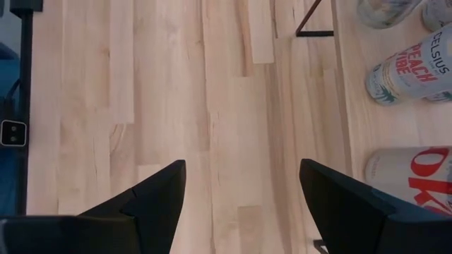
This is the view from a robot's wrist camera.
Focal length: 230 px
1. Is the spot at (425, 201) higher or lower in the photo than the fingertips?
lower
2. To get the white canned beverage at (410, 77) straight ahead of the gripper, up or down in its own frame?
up
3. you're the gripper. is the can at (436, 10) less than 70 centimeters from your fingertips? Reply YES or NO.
YES
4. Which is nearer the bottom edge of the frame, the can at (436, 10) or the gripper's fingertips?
the gripper's fingertips
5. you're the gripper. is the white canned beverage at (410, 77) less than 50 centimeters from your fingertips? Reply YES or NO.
YES
